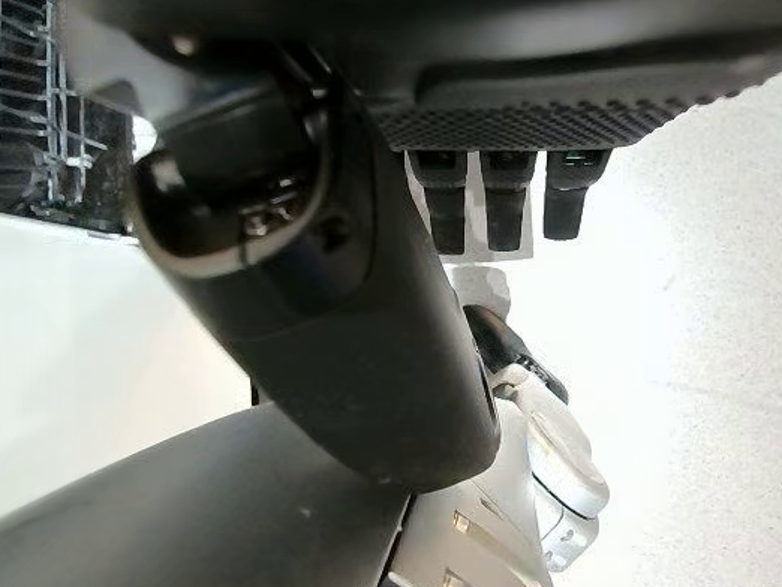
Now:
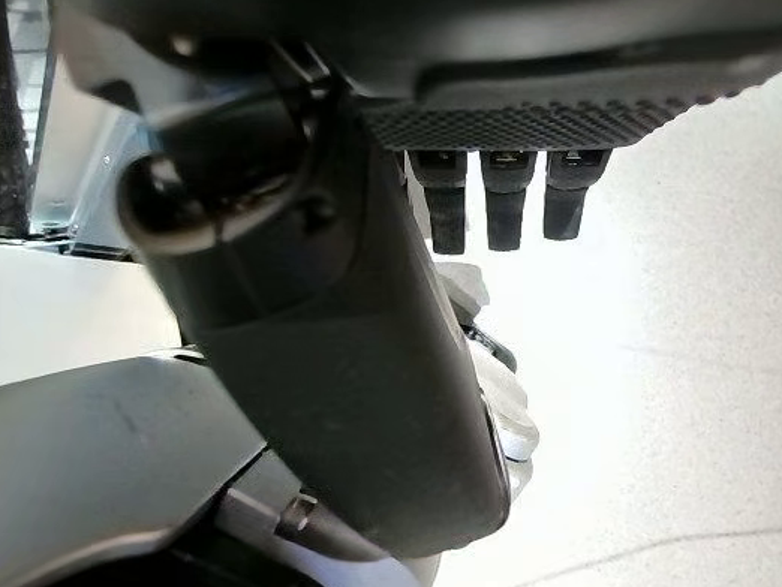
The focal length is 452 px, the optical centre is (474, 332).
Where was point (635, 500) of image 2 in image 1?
[680, 557]
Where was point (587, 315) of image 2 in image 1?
[648, 357]
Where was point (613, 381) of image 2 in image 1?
[668, 428]
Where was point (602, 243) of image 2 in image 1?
[672, 284]
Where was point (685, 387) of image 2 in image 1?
[746, 444]
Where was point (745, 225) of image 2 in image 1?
out of view
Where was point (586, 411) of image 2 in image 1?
[636, 456]
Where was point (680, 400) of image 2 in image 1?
[740, 457]
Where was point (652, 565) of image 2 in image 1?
out of view
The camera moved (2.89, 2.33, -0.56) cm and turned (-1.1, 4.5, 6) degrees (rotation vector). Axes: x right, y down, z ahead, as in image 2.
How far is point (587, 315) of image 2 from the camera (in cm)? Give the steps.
Same point in image 1: (648, 357)
Lens distortion: small
With the camera's turn undone = (648, 357) rotated by (1.1, -4.5, -6) degrees = (609, 332)
Shift in x = 609 - 587 = 22 px
Pixels from centre = 609 - 474 = 135 px
Depth = (focal length * move right - pixels from centre * move ahead) / shift = (452 * 2.89 - 135 * (-0.56)) / 22 = (1306.28 - (-75.6)) / 22 = 1381.88 / 22 = 62.8 cm
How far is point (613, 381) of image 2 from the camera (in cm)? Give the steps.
Same point in image 1: (668, 428)
Lens distortion: small
With the camera's turn undone = (668, 428) rotated by (1.1, -4.5, -6) degrees = (635, 398)
Shift in x = 635 - 613 = 22 px
Pixels from centre = 635 - 474 = 161 px
Depth = (focal length * move right - pixels from centre * move ahead) / shift = (452 * 2.89 - 161 * (-0.56)) / 22 = (1306.28 - (-90.16)) / 22 = 1396.44 / 22 = 63.5 cm
